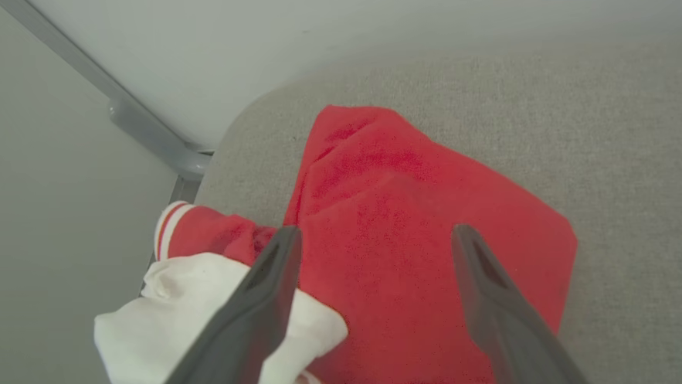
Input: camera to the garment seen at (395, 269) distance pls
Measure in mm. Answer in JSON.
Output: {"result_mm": 155}
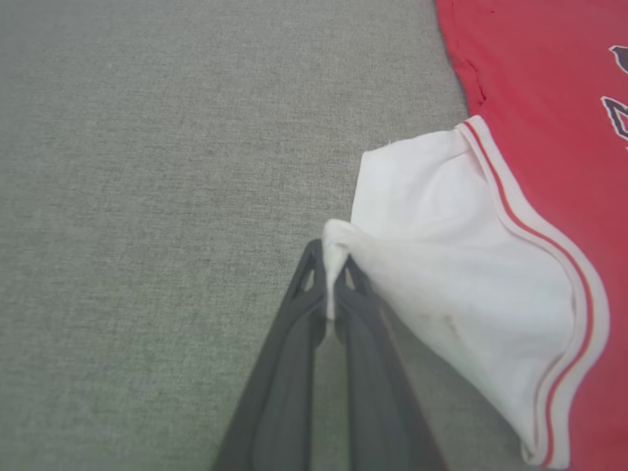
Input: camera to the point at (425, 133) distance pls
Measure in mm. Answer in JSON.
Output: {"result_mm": 172}
